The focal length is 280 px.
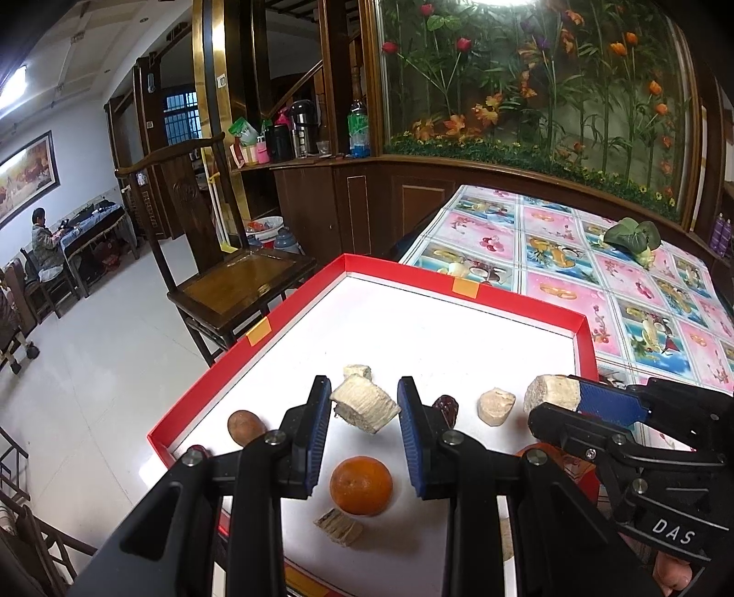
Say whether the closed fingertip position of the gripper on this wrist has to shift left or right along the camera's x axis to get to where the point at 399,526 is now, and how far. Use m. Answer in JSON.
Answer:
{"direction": "right", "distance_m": 0.019}

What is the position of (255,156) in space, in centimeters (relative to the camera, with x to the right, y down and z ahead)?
(-69.3, -98.0, 151.9)

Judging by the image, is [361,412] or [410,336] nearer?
[361,412]

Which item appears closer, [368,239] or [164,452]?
[164,452]

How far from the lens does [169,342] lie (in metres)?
1.358

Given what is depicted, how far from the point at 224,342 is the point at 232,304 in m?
0.118

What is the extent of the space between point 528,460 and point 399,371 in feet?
0.485

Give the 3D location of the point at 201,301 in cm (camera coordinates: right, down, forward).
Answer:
(-52.9, -3.2, 81.3)

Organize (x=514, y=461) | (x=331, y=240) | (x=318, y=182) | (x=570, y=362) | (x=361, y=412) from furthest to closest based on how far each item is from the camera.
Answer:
(x=331, y=240) → (x=318, y=182) → (x=570, y=362) → (x=361, y=412) → (x=514, y=461)

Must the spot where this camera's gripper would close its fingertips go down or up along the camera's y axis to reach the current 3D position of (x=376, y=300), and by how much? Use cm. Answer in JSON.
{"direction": "up", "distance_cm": 4.5}

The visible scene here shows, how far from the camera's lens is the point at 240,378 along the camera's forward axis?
0.209m

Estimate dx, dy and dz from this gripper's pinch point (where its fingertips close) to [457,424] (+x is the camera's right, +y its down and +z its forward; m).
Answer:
(0.061, 0.040, 0.039)

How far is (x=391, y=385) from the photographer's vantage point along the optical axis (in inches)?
7.85

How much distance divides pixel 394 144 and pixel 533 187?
0.753 m

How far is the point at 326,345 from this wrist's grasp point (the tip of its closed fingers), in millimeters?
110

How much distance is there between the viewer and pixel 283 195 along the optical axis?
1.557m

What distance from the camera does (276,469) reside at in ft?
0.226

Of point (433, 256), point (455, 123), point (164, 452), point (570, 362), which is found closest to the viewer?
point (164, 452)

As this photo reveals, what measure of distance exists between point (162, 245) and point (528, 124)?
3673mm

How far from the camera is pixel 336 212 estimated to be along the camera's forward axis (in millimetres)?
1481

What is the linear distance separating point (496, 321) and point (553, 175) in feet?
4.256

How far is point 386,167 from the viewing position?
135.1 cm

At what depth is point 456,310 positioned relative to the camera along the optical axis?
0.264 meters

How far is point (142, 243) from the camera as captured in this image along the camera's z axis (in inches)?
111.33

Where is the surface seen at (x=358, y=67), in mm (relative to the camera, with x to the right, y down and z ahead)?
(-38, -1433, 1209)

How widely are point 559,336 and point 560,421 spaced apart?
16.4 cm

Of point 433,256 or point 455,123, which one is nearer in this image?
point 433,256
